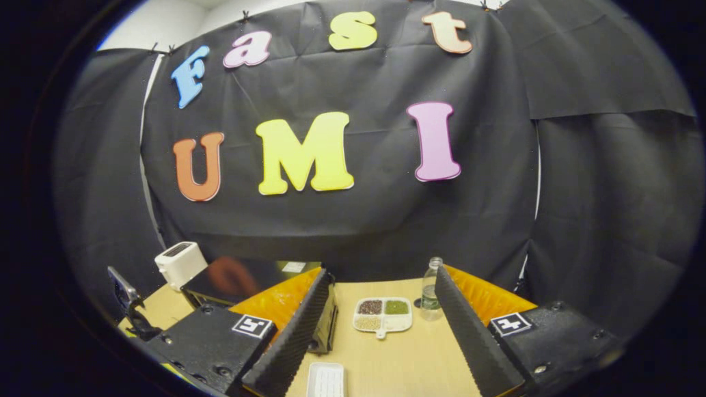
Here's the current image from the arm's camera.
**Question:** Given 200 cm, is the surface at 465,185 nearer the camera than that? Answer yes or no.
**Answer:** yes

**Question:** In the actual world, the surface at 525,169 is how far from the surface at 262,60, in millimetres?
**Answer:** 1157 mm

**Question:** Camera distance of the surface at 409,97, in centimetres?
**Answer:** 67.7 cm

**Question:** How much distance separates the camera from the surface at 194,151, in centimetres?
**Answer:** 77.0 cm

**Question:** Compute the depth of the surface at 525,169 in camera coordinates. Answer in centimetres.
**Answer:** 64.0 cm

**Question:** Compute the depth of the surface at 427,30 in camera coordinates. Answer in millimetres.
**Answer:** 607 mm

